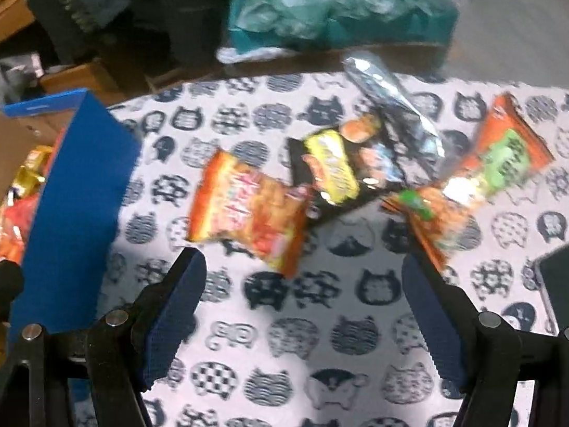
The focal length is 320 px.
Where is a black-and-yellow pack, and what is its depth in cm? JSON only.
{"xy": [348, 163], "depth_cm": 27.9}
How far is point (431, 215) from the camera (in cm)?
23.7
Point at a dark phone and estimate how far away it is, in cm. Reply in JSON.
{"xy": [558, 280], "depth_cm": 21.1}
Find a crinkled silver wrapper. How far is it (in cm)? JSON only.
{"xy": [365, 69], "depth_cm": 29.6}
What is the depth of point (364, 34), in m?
0.422
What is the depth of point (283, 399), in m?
0.211
